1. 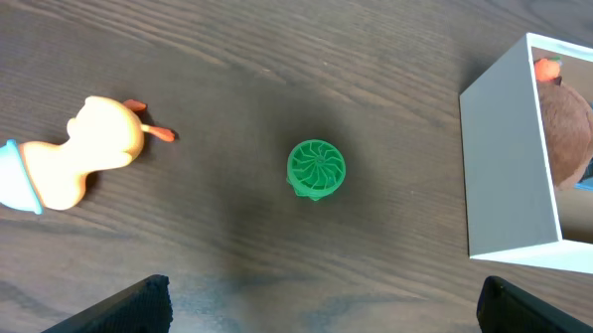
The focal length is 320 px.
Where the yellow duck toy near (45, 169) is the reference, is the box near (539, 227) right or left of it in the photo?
right

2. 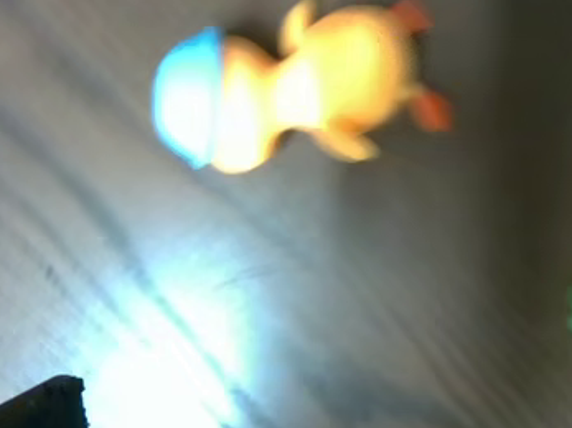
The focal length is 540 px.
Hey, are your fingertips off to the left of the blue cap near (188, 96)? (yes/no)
no

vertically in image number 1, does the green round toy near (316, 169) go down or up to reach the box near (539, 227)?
down

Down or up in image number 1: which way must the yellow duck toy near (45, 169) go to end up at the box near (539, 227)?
down

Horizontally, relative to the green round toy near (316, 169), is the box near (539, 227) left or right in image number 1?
right

